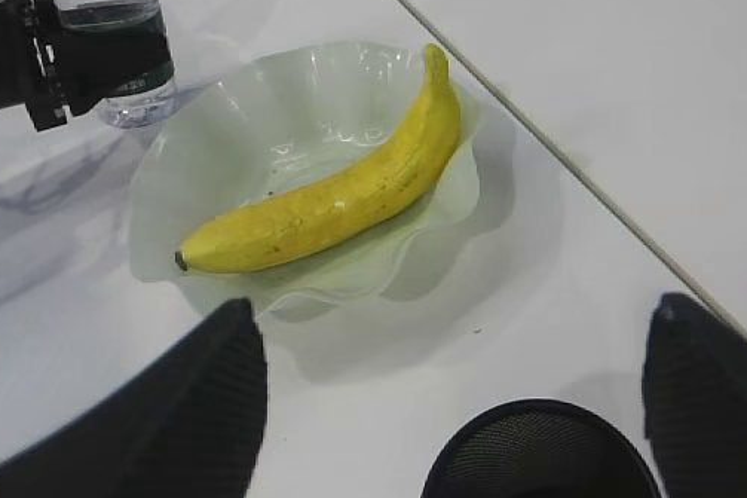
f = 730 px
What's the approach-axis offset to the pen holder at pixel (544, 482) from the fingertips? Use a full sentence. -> The forward distance from the fingertips along the tool axis to the pen holder at pixel (544, 482) is 13.2 cm.
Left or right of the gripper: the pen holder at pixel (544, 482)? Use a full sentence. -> From the hand's current position, the pen holder at pixel (544, 482) is to the right.
